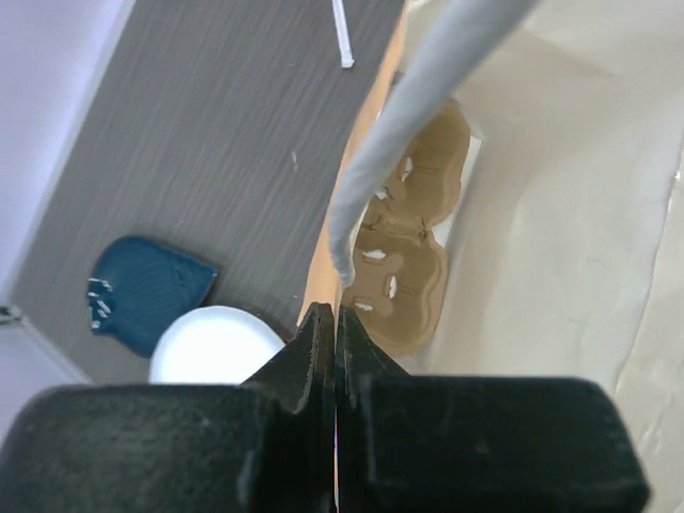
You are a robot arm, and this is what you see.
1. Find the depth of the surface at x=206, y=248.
53.5 centimetres
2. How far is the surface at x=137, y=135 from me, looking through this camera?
56.9 centimetres
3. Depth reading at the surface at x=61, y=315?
62.2 centimetres
